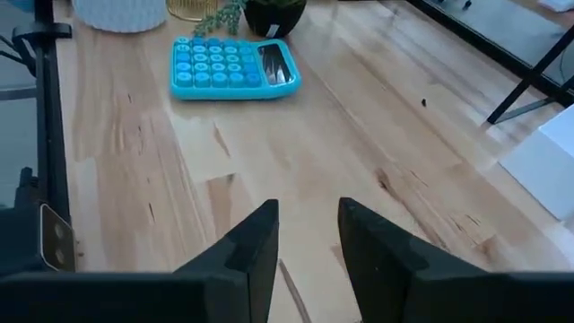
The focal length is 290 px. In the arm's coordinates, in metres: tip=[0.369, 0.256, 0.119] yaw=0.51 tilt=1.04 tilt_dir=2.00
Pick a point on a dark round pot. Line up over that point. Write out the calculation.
Dark round pot: at (272, 19)
Spot straight below the gripper: (278, 299)
Gap right in the picture ~ -0.021 m
Gap up in the picture ~ 0.376 m
Picture right, in the arm's axes = (cos(yaw), sin(yaw)) = (cos(0.51), sin(0.51)) = (0.873, 0.488)
Picture up, in the arm's axes = (-sin(yaw), cos(yaw)) = (-0.488, 0.873)
Move = gap right * picture right + gap up * picture up = -0.021 * (0.873, 0.488) + 0.376 * (-0.488, 0.873) = (-0.202, 0.318) m
Goal = tip + move = (0.369, 0.256) + (-0.202, 0.318) = (0.167, 0.574) m
Length of the move = sqrt((-0.202)**2 + 0.318**2) = 0.377 m
Lined up before moving (within 0.02 m)? 0.377 >= 0.02, so no
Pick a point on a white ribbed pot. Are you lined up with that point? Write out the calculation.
White ribbed pot: at (118, 16)
Spot straight below the gripper: (278, 299)
Gap right in the picture ~ -0.218 m
Gap up in the picture ~ 0.325 m
Picture right, in the arm's axes = (cos(yaw), sin(yaw)) = (cos(0.51), sin(0.51)) = (0.873, 0.488)
Picture up, in the arm's axes = (-sin(yaw), cos(yaw)) = (-0.488, 0.873)
Move = gap right * picture right + gap up * picture up = -0.218 * (0.873, 0.488) + 0.325 * (-0.488, 0.873) = (-0.349, 0.177) m
Goal = tip + move = (0.369, 0.256) + (-0.349, 0.177) = (0.020, 0.433) m
Length of the move = sqrt((-0.349)**2 + 0.177**2) = 0.391 m
Lined up (within 0.02 m)? 0.391 >= 0.02, so no
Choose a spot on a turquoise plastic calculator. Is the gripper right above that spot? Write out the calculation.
Turquoise plastic calculator: at (224, 68)
Spot straight below the gripper: (278, 299)
Gap right in the picture ~ -0.071 m
Gap up in the picture ~ 0.245 m
Picture right, in the arm's axes = (cos(yaw), sin(yaw)) = (cos(0.51), sin(0.51)) = (0.873, 0.488)
Picture up, in the arm's axes = (-sin(yaw), cos(yaw)) = (-0.488, 0.873)
Move = gap right * picture right + gap up * picture up = -0.071 * (0.873, 0.488) + 0.245 * (-0.488, 0.873) = (-0.182, 0.179) m
Goal = tip + move = (0.369, 0.256) + (-0.182, 0.179) = (0.187, 0.435) m
Length of the move = sqrt((-0.182)**2 + 0.179**2) = 0.255 m
Lined up (within 0.02 m)? 0.255 >= 0.02, so no
